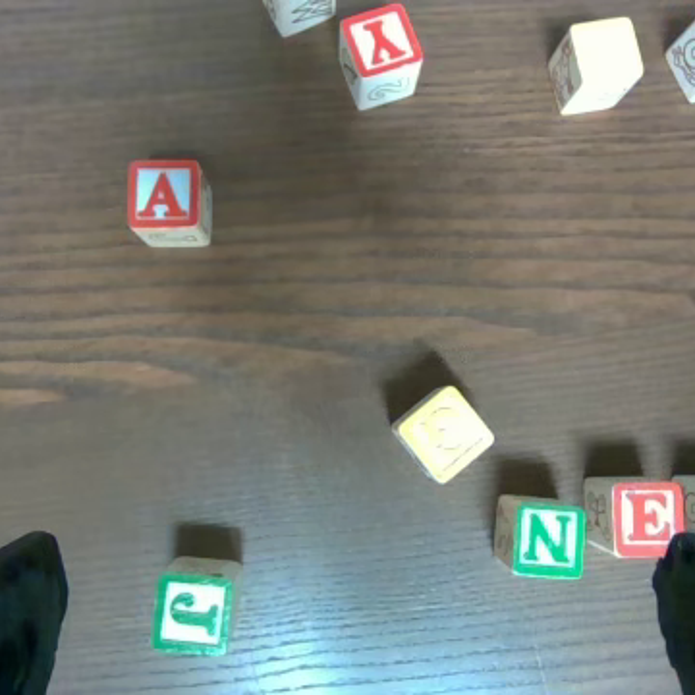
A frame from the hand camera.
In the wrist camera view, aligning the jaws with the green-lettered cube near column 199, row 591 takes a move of 62 mm to the left and 124 mm down.
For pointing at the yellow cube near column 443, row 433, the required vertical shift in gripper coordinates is down.
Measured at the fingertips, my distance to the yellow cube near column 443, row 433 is 169 mm.
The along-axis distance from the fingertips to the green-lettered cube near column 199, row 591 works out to 110 mm.
